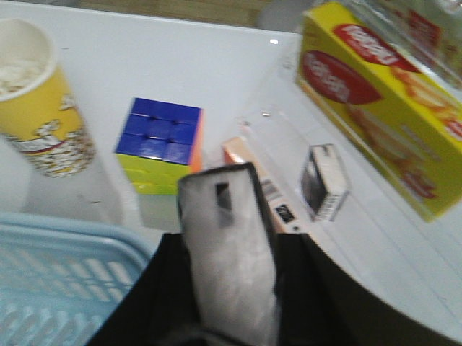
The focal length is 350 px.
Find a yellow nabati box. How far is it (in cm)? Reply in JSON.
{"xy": [382, 94], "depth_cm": 29.6}
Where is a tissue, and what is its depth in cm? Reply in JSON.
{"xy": [225, 209], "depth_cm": 10.1}
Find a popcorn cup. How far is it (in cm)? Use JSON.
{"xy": [36, 101], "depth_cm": 35.8}
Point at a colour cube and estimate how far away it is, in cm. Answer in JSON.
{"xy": [162, 144], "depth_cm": 41.6}
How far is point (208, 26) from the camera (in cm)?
68.0
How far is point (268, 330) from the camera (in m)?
0.09
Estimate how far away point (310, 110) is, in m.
0.58
